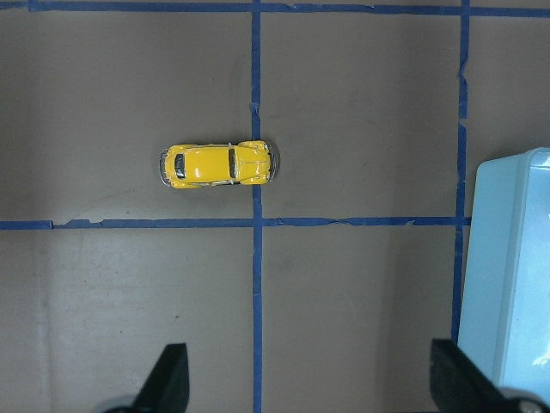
How far is the yellow car in front of your fingers, counting only the gripper's forward direction?
=> 26.4 cm
What would it take, sideways and vertically, for the arm to point at the yellow car?
=> 10.3 cm left, 7.5 cm up
